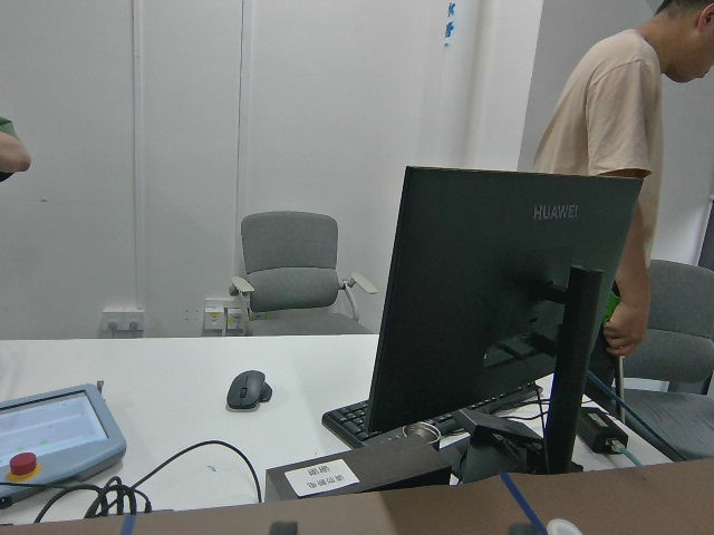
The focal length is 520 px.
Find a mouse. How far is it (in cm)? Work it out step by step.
Pixel: (249, 390)
Edges: (226, 401), (264, 382)
Size in pixels = √((264 − 226)² + (401 − 382)²) = 42 px
Physical size ≈ 7.2 cm
Depth = focal length × physical size ÷ size in pixels = 520 × 7.2 ÷ 42 = 89.1 cm
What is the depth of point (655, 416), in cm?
166.3
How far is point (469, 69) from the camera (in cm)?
210.2
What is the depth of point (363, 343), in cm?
121.5
